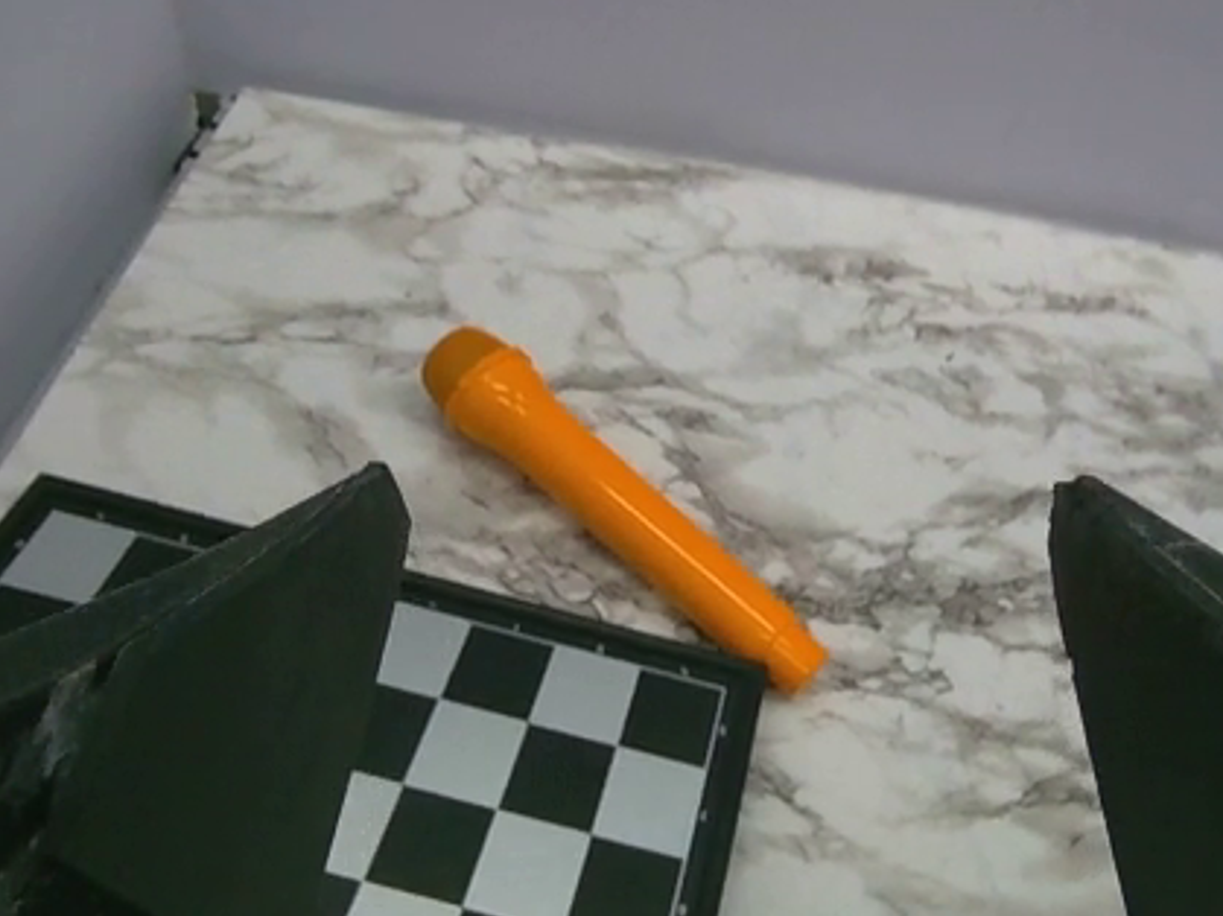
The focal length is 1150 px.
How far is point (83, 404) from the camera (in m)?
0.529
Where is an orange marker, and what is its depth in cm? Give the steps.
Location: (488, 389)
Edge pixels: (438, 342), (799, 687)
Size in pixels = sqrt((799 - 438)**2 + (687 - 342)**2) = 499 px
Real size ~ 22.9 cm
Depth = focal length * real size / size in pixels = 1150 * 22.9 / 499 = 52.8 cm
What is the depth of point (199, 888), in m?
0.096
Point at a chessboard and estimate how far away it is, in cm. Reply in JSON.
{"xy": [547, 783], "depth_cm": 42.6}
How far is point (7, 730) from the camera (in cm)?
7.2
